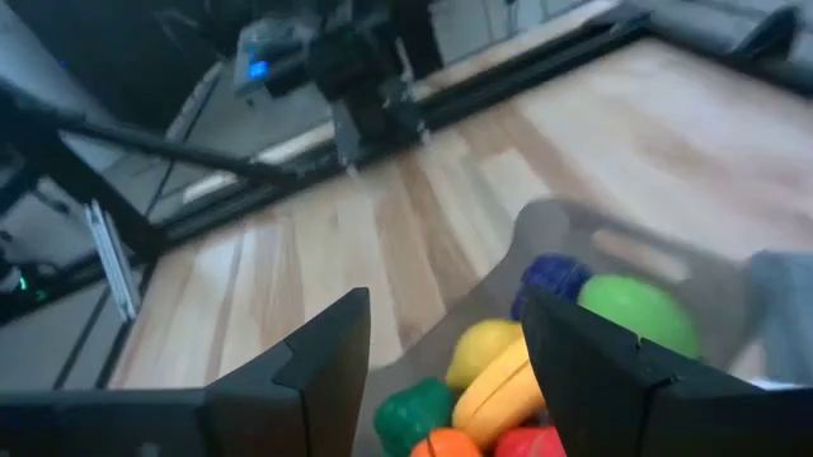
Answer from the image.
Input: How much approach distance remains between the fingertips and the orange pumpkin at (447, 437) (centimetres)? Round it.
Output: 6
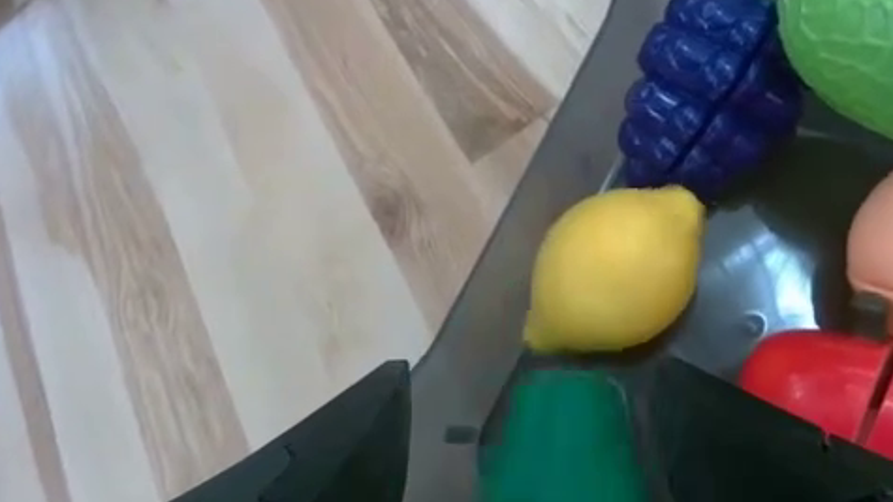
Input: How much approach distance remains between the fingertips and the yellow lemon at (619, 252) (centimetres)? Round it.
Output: 6
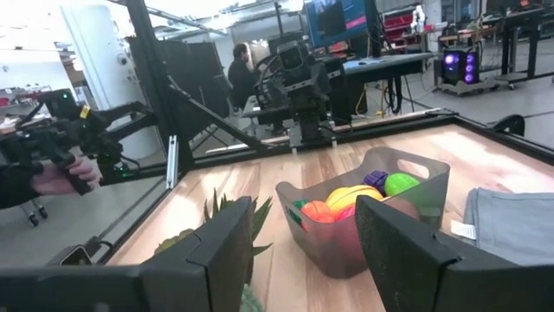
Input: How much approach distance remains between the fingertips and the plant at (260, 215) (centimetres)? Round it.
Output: 16
